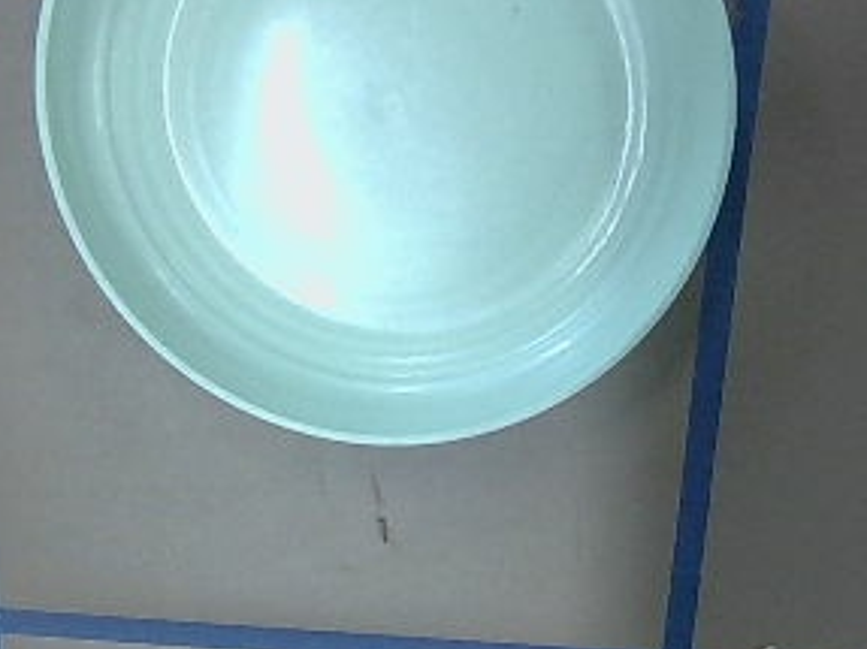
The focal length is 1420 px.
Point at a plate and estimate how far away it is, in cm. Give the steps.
Position in the image: (391, 64)
Edges: (37, 87), (732, 87)
Span in pixels = 732 − 37 = 695 px
True span ≈ 19.5 cm
Depth = focal length × true span ÷ span in pixels = 1420 × 19.5 ÷ 695 = 39.8 cm
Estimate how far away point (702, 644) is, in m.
0.48
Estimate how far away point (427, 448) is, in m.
0.46
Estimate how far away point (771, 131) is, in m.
0.42
